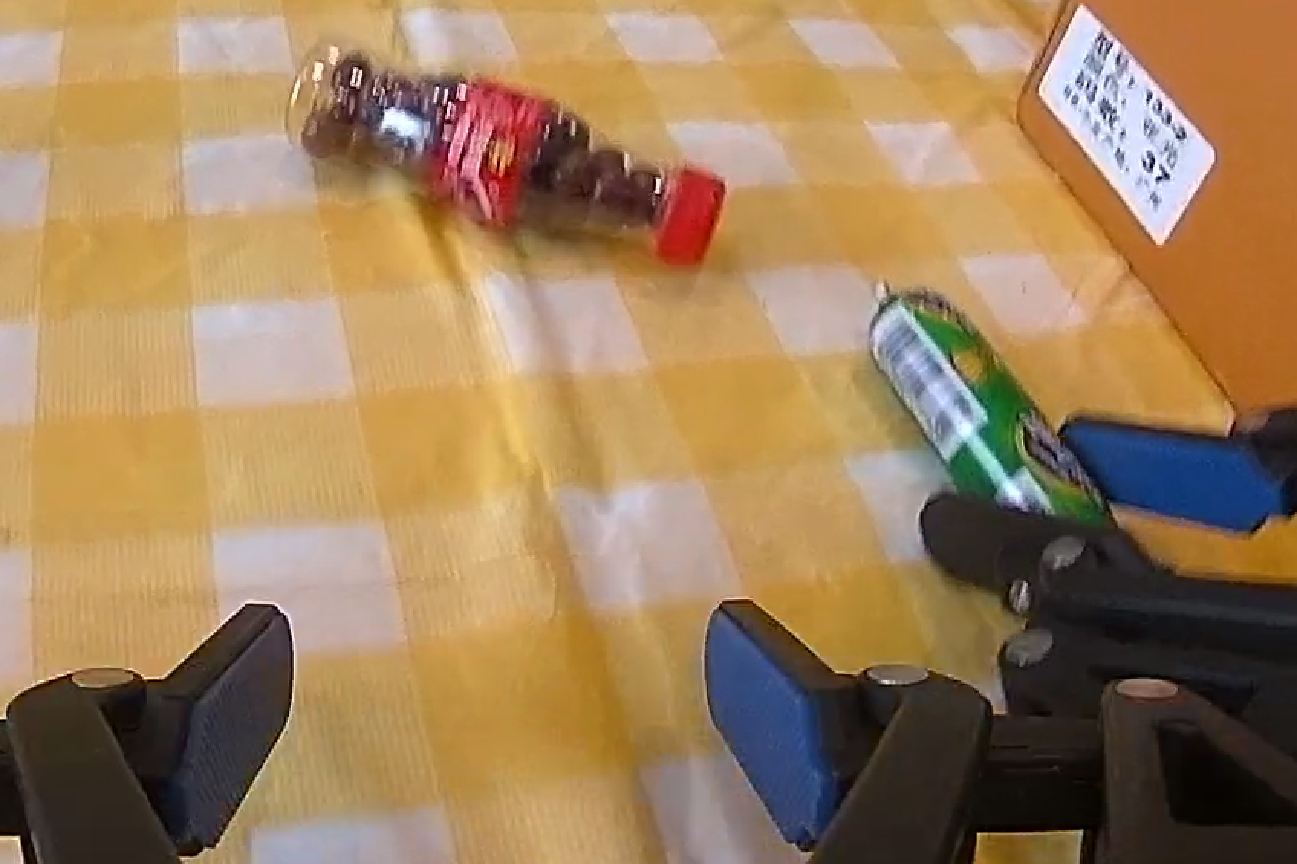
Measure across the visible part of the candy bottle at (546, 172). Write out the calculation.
Real span: about 9.8 cm
Edges: (295, 85), (713, 230)
Apparent span = sqrt((713 - 295)^2 + (230 - 85)^2) = 442 px
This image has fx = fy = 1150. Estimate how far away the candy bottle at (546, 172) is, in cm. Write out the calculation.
Distance = focal length * real span / apparent span = 1150 * 9.8 / 442 = 25.5 cm
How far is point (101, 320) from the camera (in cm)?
22.2
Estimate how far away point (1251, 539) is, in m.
0.219
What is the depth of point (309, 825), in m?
0.161
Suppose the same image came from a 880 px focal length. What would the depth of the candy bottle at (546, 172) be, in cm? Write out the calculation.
Distance = focal length * real span / apparent span = 880 * 9.8 / 442 = 19.5 cm
